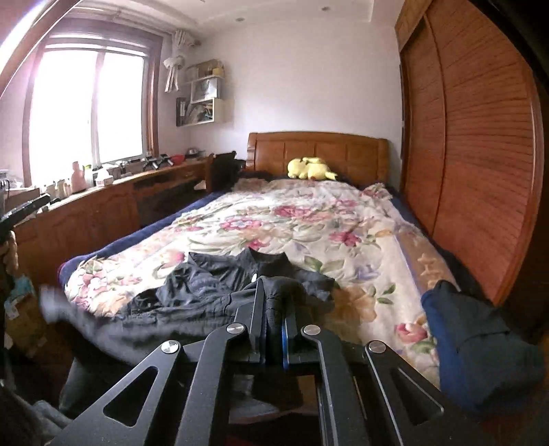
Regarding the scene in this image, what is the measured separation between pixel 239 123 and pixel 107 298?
2165 millimetres

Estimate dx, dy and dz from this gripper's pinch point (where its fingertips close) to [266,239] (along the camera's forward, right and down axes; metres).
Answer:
(0.861, -0.034, -0.009)

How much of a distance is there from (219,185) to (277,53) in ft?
5.270

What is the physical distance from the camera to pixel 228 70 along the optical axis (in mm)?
1867

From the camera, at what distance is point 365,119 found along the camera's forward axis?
1.759 meters

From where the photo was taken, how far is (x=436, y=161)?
861 mm

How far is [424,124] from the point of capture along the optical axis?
97.8 cm

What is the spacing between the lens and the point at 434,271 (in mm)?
608

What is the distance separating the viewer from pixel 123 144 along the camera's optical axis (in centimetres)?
155.1

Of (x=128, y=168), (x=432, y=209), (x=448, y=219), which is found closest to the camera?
(x=448, y=219)

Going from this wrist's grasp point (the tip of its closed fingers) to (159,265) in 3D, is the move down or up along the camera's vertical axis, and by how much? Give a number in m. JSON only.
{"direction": "down", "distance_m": 0.089}

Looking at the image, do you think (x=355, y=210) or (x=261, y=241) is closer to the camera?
(x=261, y=241)

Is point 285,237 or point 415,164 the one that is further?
point 415,164

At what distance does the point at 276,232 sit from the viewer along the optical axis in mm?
1065

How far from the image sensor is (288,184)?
1.840 metres

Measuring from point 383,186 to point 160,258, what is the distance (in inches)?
69.90

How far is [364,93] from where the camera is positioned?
1641 millimetres

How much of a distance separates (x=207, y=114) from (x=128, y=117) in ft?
2.898

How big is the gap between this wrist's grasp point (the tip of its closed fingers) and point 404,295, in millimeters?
620

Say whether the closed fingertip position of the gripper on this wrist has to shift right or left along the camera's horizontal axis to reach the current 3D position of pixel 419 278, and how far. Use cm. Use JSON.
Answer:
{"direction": "right", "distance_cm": 50.6}

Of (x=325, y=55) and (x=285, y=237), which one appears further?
(x=325, y=55)

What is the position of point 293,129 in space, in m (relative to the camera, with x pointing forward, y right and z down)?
(2.021, 0.205, -1.082)

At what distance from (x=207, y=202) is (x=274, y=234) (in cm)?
70.3

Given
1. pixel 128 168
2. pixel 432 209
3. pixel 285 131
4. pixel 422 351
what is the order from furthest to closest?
1. pixel 285 131
2. pixel 128 168
3. pixel 432 209
4. pixel 422 351

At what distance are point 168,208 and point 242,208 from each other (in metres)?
0.848

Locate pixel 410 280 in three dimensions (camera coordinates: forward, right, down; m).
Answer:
(0.613, 0.473, 0.160)

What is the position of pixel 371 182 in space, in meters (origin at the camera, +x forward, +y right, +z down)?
(1.872, 0.950, -0.495)
